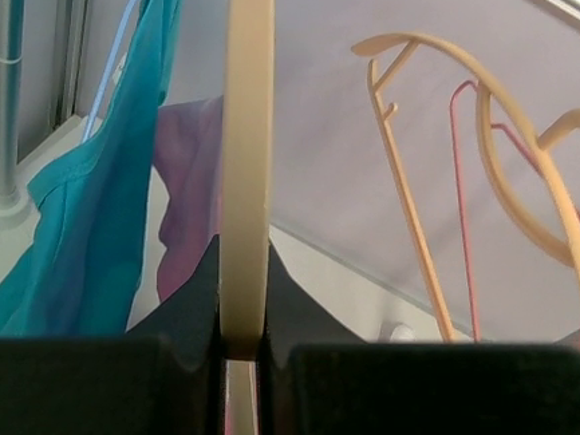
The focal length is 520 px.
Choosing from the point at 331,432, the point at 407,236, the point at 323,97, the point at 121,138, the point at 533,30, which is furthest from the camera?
the point at 407,236

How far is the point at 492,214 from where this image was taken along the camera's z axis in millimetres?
647

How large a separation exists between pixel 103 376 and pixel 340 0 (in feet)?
1.78

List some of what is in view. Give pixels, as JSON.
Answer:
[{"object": "cream wooden hanger", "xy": [248, 126]}]

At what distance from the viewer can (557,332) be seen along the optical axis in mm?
751

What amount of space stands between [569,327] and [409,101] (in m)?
0.40

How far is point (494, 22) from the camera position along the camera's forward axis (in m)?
0.49

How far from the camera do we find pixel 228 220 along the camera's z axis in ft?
0.26

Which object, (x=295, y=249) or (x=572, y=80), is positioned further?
(x=295, y=249)

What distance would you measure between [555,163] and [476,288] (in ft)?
0.75

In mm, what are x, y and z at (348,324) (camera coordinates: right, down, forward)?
(77, 142, 723)

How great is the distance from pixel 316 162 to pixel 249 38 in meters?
0.60

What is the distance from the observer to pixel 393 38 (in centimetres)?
53.2

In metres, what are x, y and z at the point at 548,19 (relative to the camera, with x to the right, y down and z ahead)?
(0.233, -0.180, 0.478)

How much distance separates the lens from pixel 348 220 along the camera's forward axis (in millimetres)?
727

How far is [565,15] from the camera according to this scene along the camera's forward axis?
0.24 metres

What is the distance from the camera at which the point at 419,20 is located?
512 millimetres

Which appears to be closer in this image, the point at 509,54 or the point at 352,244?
the point at 509,54
